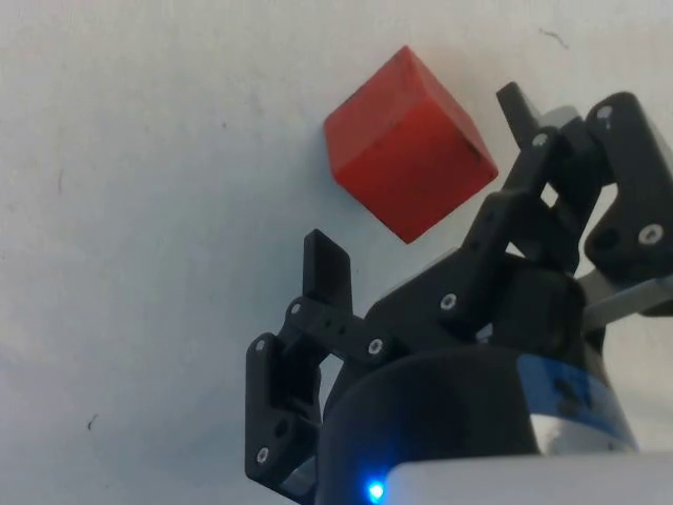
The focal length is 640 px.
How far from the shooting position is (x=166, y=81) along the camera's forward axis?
272 millimetres

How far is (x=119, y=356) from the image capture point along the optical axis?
0.369 m

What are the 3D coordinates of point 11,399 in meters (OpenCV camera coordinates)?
(-0.194, 0.080, 0.383)

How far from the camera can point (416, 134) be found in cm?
23.8

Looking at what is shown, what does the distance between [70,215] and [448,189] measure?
18.0 centimetres

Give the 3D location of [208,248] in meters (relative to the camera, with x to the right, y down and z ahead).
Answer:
(-0.066, -0.008, 0.327)

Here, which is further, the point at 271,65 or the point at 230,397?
the point at 230,397

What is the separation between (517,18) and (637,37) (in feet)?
0.180

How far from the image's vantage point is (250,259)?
0.333 m

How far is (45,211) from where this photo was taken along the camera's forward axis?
0.306 meters

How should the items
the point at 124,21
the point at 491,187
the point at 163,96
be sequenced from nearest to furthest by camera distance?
the point at 124,21 → the point at 163,96 → the point at 491,187

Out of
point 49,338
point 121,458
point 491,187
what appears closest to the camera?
point 491,187

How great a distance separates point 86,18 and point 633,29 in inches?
8.90

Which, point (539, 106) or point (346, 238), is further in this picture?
point (346, 238)

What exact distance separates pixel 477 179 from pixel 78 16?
170 mm

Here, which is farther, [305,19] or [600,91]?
[600,91]

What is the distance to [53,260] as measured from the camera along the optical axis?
12.75 inches

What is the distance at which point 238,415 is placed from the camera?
40.9cm

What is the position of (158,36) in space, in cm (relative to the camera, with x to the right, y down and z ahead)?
(-7.3, -9.2, 26.0)

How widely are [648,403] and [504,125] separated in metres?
0.240

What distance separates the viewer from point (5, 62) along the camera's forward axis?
10.30 inches

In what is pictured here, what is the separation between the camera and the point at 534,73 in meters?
0.284

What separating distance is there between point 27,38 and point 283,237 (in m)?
0.141
